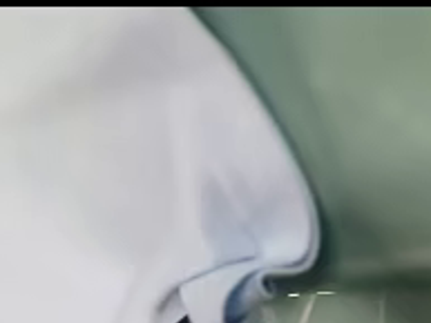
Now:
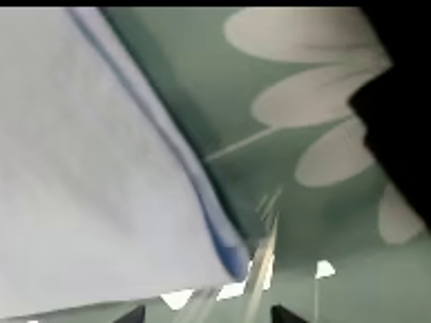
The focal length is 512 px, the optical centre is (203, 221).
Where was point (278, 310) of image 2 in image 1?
on the gripper
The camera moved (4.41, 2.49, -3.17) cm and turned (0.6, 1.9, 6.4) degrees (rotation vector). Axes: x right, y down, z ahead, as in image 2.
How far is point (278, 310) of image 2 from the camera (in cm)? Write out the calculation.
In image 1: it moves with the camera, so can't triangulate
Depth ≈ 18.9 cm
